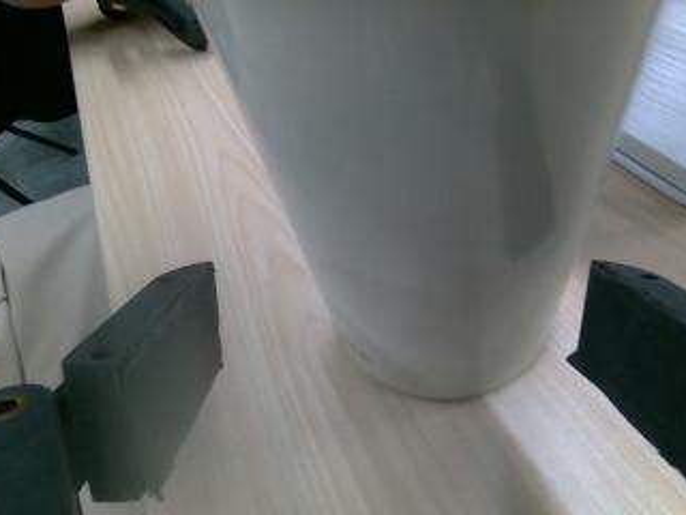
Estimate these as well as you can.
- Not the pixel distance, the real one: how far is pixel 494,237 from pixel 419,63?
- Approx. 41 mm
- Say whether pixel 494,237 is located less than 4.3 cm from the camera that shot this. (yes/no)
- No
